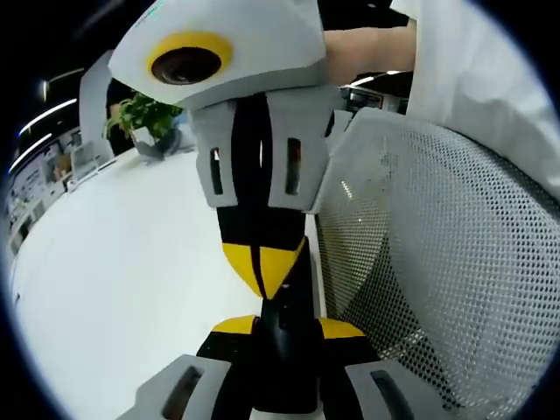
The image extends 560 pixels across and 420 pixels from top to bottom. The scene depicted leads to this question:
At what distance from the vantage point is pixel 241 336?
7.9cm

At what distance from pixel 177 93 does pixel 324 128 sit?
0.217ft

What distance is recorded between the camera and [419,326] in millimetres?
112

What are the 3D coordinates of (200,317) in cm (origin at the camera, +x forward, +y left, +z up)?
(12.1, 7.1, -7.2)

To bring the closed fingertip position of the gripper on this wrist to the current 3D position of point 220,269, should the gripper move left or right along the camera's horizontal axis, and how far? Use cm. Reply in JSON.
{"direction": "left", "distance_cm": 6.3}

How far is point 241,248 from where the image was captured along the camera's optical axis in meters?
0.101

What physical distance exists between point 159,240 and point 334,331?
212mm

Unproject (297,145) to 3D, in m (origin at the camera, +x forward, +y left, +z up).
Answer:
(0.078, -0.003, 0.036)

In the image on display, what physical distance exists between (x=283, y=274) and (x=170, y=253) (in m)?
0.145

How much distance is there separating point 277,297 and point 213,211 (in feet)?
0.558

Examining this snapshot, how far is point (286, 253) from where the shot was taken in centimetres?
9.6

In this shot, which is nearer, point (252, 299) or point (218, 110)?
point (218, 110)

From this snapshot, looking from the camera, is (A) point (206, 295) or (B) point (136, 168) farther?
(B) point (136, 168)

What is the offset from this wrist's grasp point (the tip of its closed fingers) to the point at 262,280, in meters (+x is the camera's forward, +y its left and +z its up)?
(-0.010, 0.016, 0.015)

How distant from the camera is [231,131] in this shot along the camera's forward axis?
0.266ft

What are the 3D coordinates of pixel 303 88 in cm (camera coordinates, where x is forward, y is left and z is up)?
(6.3, -0.5, 5.8)

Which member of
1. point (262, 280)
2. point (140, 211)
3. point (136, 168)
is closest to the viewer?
point (262, 280)

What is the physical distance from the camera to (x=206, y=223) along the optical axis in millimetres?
216

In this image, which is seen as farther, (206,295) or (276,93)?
(206,295)

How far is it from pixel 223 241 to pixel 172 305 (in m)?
0.088

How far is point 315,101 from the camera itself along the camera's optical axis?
65mm

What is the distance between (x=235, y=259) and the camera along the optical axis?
106mm

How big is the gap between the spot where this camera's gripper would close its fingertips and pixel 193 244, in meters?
0.125

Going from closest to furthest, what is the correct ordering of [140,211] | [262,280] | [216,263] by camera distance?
[262,280] < [216,263] < [140,211]

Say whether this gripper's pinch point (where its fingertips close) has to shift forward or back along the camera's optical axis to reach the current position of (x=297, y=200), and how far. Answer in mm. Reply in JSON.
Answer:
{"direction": "back", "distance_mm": 40}

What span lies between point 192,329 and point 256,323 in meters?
0.061

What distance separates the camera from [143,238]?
184 millimetres
